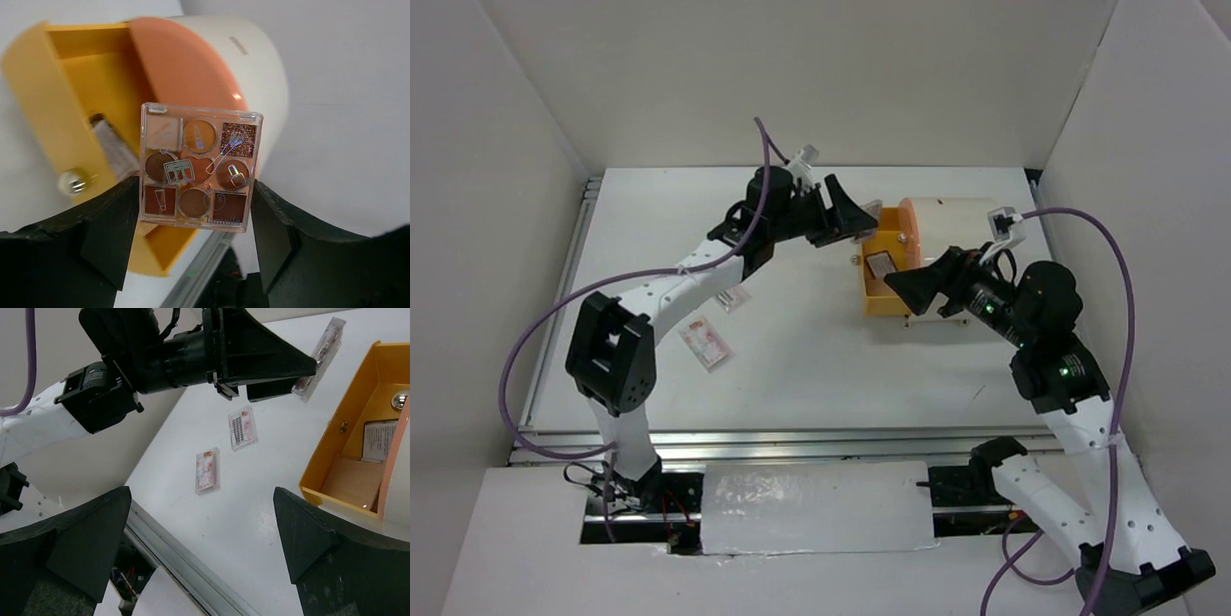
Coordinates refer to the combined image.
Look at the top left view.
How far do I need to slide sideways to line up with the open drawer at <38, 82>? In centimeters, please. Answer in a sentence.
The lateral shift required before the jaws line up with the open drawer at <38, 82> is 11.7 centimeters to the left.
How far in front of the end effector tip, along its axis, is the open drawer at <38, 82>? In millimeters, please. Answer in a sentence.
Along the tool axis, the open drawer at <38, 82> sits beyond the tool tip by 74 millimeters.
